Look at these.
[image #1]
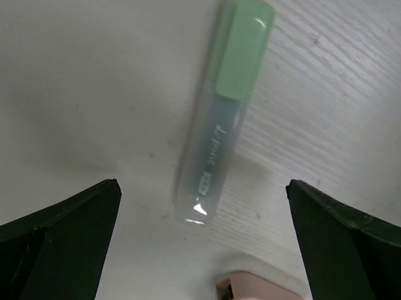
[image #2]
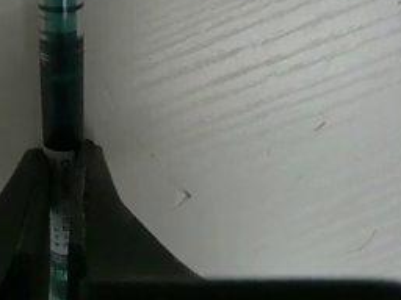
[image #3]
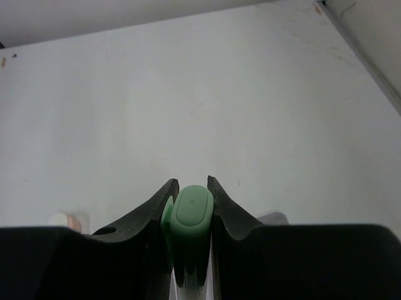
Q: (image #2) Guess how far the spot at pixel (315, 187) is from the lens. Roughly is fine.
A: Maybe 16 centimeters.
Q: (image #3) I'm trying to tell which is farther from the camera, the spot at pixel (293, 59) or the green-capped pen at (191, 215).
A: Farther: the spot at pixel (293, 59)
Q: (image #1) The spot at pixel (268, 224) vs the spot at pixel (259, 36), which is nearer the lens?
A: Looks like the spot at pixel (259, 36).
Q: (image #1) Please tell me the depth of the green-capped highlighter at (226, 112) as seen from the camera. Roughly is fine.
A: Depth: 14 centimeters.
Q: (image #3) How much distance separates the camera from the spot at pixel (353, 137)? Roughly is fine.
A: 37 centimeters.
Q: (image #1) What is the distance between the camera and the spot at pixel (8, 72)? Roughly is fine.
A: 15 centimeters from the camera.
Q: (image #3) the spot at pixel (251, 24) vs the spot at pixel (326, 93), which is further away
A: The spot at pixel (251, 24), it's more distant.
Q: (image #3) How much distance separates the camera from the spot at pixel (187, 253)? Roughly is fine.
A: The spot at pixel (187, 253) sits about 9 centimeters away.
